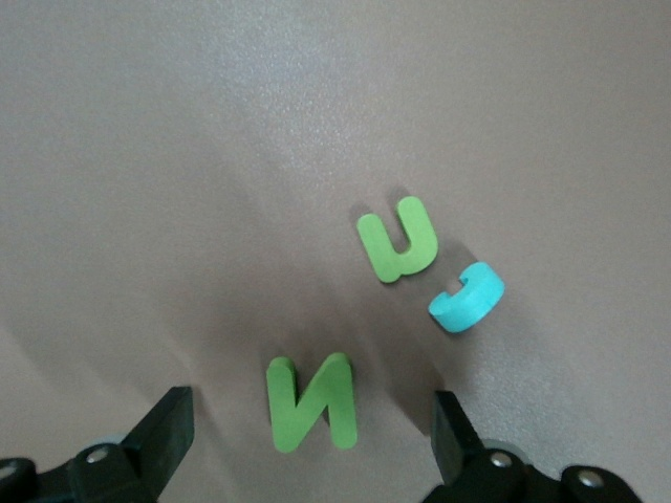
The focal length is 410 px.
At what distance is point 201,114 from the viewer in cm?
14.0

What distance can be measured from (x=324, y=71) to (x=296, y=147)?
1.07 inches

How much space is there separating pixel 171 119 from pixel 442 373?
13.1cm

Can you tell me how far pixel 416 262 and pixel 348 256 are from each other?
24 millimetres

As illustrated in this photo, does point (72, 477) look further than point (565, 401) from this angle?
No

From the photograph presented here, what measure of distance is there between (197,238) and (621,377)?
159 millimetres

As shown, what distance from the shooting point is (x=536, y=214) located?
14.0 cm

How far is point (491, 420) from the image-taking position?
0.482 ft

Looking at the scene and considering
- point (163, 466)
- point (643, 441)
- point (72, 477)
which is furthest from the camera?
point (643, 441)

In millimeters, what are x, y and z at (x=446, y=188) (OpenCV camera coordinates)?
(37, -23, 140)

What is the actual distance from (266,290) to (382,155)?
0.06 metres

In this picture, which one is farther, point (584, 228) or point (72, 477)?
point (584, 228)

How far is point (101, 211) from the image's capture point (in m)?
0.14

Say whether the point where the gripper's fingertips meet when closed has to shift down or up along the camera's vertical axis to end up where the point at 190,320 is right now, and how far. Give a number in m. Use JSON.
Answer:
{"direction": "up", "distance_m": 0.039}

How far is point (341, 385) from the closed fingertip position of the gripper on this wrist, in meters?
0.03

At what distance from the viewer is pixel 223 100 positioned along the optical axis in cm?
13.9

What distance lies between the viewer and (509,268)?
14.2 centimetres

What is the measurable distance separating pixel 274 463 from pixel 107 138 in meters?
0.13

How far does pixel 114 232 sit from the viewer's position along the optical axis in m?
0.14

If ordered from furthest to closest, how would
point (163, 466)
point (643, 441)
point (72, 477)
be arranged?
1. point (643, 441)
2. point (163, 466)
3. point (72, 477)

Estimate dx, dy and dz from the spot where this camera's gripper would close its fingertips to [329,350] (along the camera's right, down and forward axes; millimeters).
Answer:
(7, -28, -18)

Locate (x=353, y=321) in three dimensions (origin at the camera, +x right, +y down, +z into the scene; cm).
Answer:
(0.5, 2.3, 14.5)

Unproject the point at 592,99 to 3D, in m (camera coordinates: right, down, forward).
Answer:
(0.086, -0.053, 0.136)

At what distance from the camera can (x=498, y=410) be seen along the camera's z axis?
0.15 m

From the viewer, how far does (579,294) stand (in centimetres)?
14.2

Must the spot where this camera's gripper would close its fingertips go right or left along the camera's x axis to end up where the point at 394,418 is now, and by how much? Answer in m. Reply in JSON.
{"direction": "right", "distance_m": 0.031}
